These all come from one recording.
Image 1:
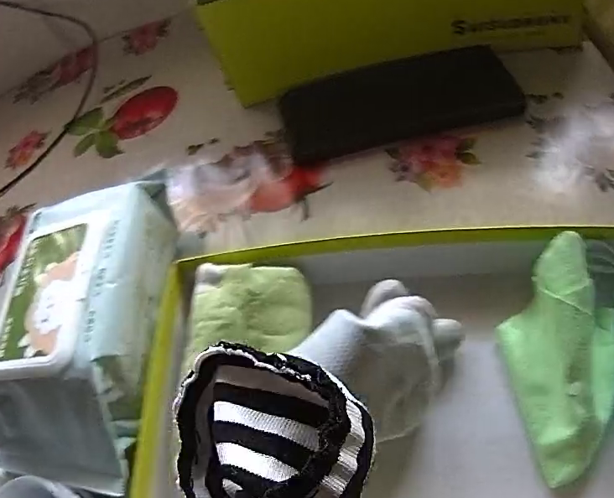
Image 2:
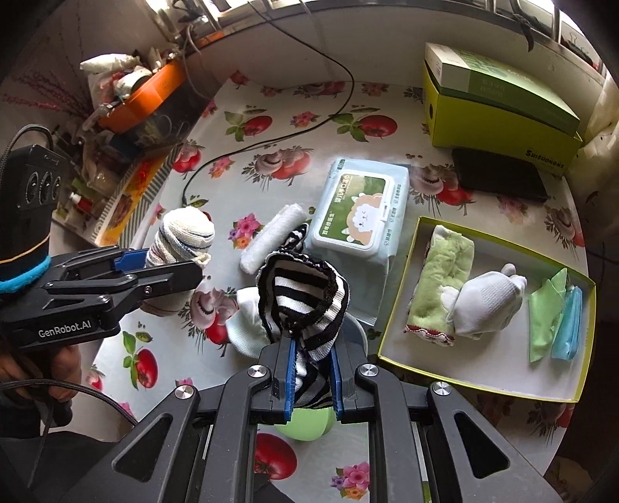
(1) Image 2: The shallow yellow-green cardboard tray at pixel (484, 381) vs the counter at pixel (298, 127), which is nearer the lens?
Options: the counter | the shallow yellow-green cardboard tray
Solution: the shallow yellow-green cardboard tray
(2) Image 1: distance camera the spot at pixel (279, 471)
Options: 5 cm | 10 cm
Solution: 10 cm
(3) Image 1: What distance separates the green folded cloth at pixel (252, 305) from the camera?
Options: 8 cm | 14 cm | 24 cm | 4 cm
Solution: 24 cm
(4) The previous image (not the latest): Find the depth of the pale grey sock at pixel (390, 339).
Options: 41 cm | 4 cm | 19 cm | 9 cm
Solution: 19 cm
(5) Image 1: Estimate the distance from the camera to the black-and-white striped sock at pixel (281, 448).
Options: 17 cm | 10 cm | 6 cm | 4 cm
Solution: 10 cm
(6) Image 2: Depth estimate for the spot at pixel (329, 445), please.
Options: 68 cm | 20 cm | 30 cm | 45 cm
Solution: 20 cm
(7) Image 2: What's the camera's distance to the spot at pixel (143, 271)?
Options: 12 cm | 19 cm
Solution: 12 cm
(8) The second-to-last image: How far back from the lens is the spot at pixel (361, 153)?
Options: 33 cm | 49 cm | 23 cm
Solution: 33 cm
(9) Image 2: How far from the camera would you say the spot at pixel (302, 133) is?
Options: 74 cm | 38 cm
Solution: 38 cm
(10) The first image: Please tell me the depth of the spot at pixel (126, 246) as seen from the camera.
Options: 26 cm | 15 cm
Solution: 26 cm
